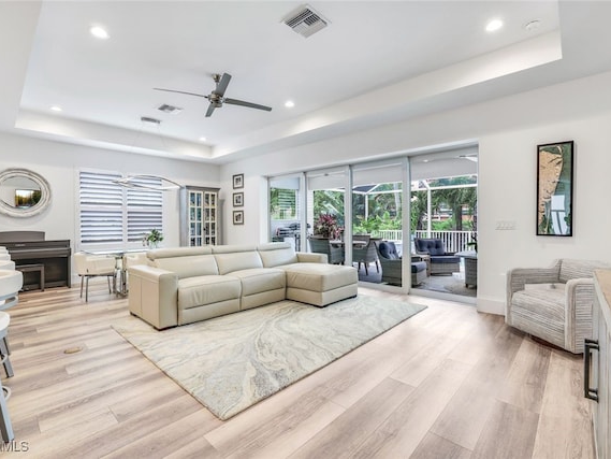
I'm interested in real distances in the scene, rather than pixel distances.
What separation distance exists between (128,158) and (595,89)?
25.4 ft

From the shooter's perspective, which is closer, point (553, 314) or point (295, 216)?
point (553, 314)

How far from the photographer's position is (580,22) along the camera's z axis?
97.6 inches

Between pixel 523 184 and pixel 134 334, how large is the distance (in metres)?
4.78

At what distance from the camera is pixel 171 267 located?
3.84 m

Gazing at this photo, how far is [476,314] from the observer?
3987mm

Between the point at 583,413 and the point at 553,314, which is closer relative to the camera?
the point at 583,413

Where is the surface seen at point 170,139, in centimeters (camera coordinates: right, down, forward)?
(-300, -200, 674)

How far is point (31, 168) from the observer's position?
5.51 meters

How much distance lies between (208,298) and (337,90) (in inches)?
130

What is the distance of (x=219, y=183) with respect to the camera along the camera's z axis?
8.31 m

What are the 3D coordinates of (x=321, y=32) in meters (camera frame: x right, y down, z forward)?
(0.15, -1.93, 3.03)

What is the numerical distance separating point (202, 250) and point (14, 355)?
84.0 inches

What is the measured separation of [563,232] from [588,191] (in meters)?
0.49

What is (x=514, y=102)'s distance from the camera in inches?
153

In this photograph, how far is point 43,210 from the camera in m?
5.59

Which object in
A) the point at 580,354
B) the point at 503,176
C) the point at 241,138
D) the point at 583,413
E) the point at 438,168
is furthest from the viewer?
the point at 241,138

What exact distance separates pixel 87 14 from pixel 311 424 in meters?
3.75

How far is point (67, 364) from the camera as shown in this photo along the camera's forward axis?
2510mm

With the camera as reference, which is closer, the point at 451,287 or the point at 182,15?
the point at 182,15

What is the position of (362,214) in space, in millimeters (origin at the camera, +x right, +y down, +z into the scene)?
(1049, -280, 5753)

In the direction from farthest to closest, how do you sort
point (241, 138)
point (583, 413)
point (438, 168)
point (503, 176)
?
1. point (241, 138)
2. point (438, 168)
3. point (503, 176)
4. point (583, 413)

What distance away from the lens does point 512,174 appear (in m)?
3.92
